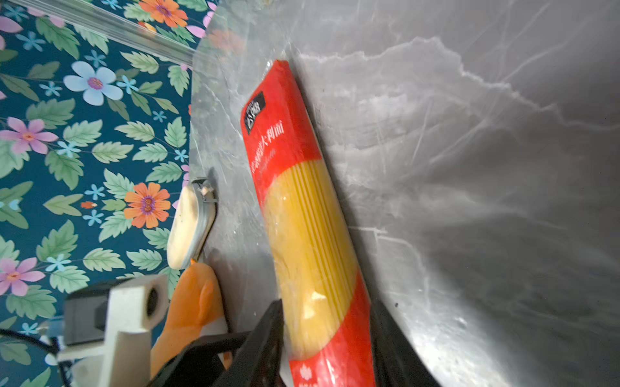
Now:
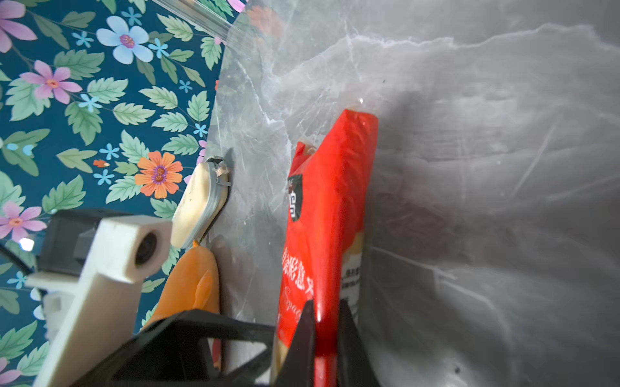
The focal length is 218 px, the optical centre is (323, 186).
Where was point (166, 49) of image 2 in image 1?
[134, 84]
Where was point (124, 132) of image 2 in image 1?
[106, 170]
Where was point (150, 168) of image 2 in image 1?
[138, 200]
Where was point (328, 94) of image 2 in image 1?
hidden
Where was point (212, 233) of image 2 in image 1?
[207, 249]
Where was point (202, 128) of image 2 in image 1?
[183, 153]
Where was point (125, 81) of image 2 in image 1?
[99, 122]
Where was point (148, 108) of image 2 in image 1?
[126, 144]
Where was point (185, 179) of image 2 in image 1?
[173, 205]
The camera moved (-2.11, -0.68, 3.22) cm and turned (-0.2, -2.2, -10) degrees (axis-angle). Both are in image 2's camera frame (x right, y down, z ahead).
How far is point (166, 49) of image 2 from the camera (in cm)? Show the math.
Match in image 1: (134, 84)
Lens distortion: small, but non-square pixels can throw off triangulation
Depth by eye ≈ 51.8 cm
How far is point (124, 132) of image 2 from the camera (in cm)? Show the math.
Match in image 1: (106, 170)
Lens distortion: small
With the camera's turn undone = (106, 170) rotated by (0.2, 2.2, 10) degrees = (128, 134)
Parallax in x = 128 − 124 = 4 px, too small to triangulate
Depth by eye ≈ 47.6 cm
